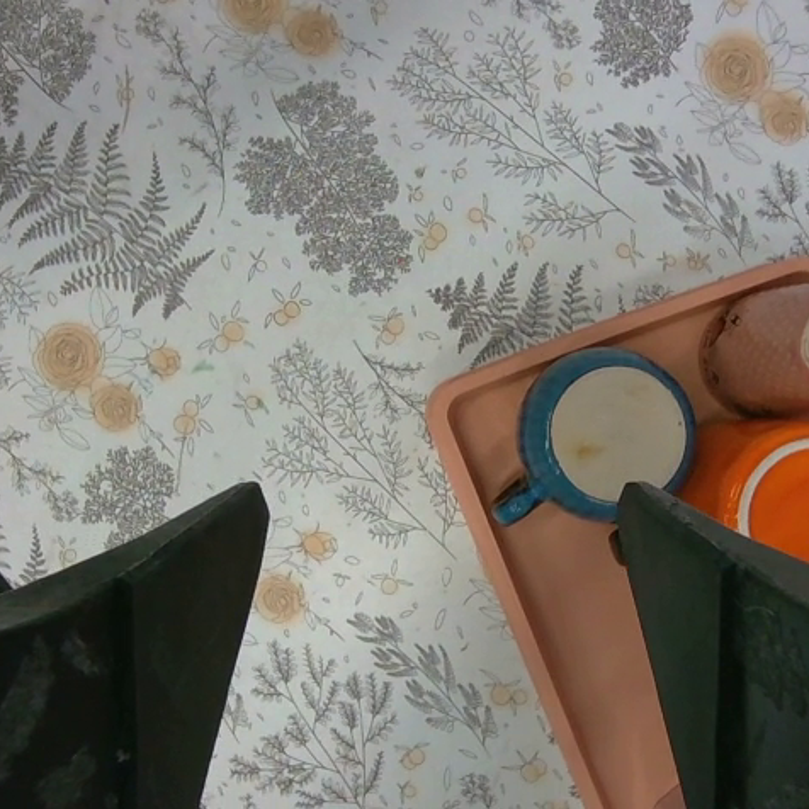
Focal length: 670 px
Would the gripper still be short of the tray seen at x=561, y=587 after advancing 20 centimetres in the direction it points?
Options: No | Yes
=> No
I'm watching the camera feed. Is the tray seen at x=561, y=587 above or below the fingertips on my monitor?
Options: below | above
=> below
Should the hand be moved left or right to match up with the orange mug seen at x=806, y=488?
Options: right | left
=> right
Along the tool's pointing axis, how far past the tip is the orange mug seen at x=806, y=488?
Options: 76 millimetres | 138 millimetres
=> 76 millimetres
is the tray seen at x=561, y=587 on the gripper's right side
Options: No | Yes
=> Yes
